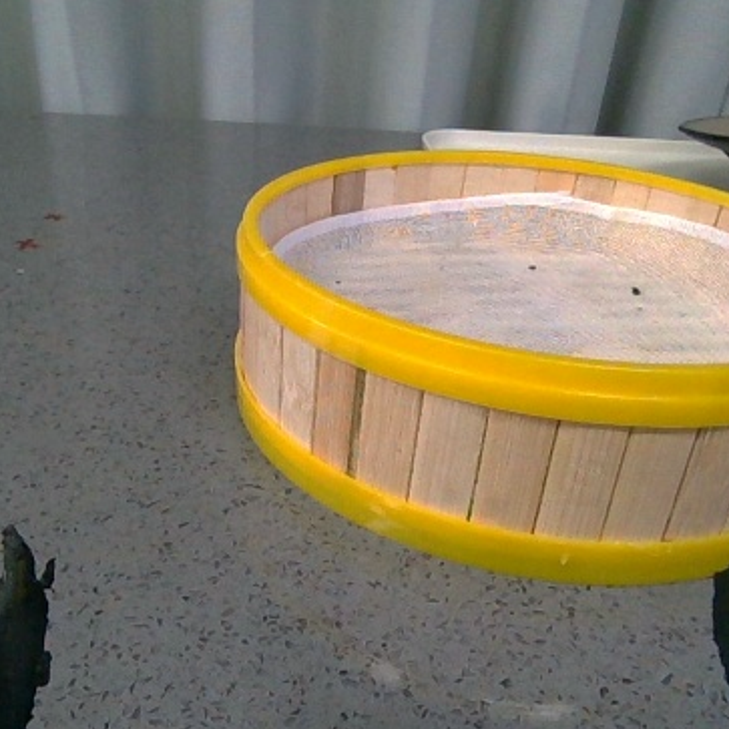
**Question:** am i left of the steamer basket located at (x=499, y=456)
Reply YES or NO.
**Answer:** YES

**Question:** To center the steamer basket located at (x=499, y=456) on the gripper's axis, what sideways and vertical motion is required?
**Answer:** right 1.7 in and down 1.6 in

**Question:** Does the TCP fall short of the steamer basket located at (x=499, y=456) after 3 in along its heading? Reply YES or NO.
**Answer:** YES

